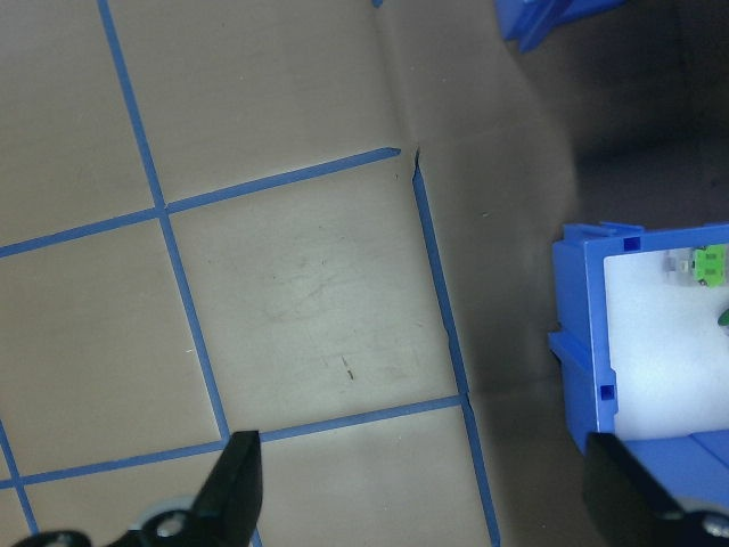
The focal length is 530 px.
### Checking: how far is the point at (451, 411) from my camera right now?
Estimated at 0.496 m.

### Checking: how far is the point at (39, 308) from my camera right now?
Estimated at 0.523 m.

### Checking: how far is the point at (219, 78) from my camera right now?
Estimated at 0.472 m.

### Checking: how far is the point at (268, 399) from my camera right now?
Estimated at 0.512 m.

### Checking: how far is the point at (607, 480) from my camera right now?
Estimated at 0.125 m.

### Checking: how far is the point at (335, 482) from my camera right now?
Estimated at 0.518 m.

